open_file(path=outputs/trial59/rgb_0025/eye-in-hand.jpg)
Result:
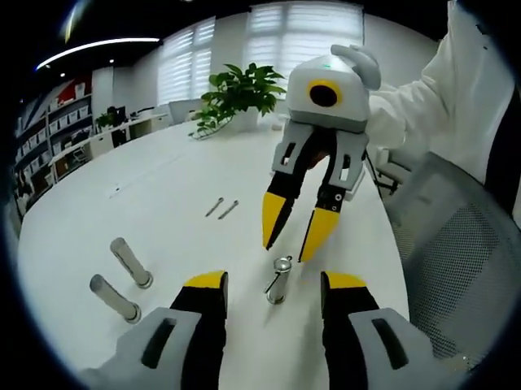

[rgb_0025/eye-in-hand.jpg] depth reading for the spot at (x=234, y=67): 628 mm.
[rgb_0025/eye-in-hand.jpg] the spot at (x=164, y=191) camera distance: 307 mm.
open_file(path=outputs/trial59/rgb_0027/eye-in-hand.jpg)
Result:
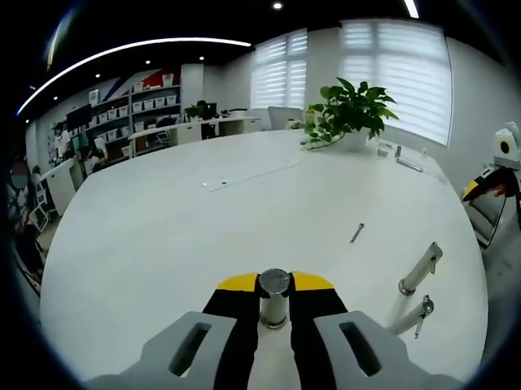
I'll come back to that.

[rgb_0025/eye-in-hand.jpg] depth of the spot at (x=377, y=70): 94 mm.
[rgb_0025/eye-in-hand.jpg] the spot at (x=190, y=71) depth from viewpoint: 2326 mm.
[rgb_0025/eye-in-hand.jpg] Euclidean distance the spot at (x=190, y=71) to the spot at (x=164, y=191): 3377 mm.
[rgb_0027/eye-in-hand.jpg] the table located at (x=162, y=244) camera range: 198 mm.
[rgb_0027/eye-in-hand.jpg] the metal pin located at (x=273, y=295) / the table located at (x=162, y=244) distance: 183 mm.
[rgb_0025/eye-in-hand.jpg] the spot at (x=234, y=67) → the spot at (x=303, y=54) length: 1862 mm.
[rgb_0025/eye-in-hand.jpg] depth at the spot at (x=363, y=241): 231 mm.
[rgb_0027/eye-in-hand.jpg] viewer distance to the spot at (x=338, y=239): 224 mm.
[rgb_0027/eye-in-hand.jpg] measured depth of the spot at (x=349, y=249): 208 mm.
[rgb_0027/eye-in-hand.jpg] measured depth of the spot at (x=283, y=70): 2743 mm.
